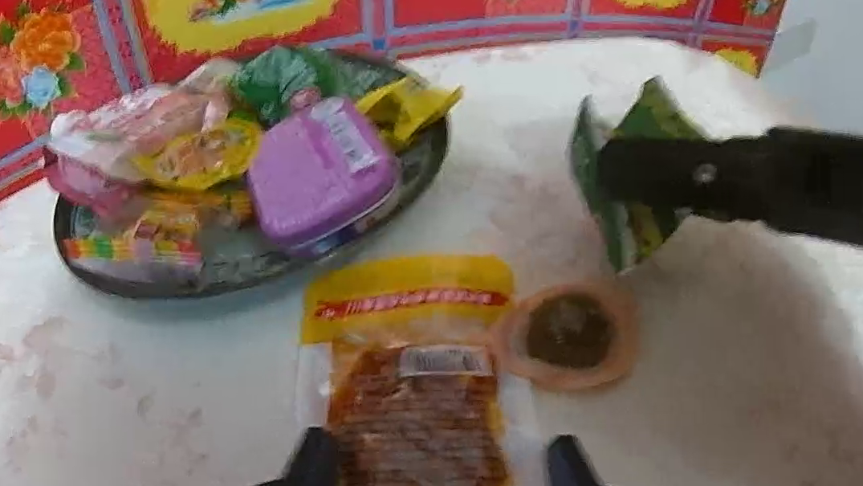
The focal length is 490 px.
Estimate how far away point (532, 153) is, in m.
0.210
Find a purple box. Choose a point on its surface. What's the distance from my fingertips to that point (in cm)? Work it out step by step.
Where the fingertips would meet: pixel (436, 444), depth ~ 13.1 cm
Purple box: pixel (321, 173), depth ~ 14.9 cm
Ahead = object depth - fingertip depth = 14.9 - 13.1 = 1.8 cm
Right of the fingertips ~ -3.7 cm
Down from the fingertips ~ -8.0 cm
Straight-line distance = sqrt(ahead**2 + right**2 + down**2) = sqrt(1.8**2 + (-3.7)**2 + (-8.0)**2) = 9.0 cm
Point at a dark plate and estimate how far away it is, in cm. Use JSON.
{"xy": [241, 259], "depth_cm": 16.1}
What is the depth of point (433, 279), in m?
0.159
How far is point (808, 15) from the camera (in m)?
0.363
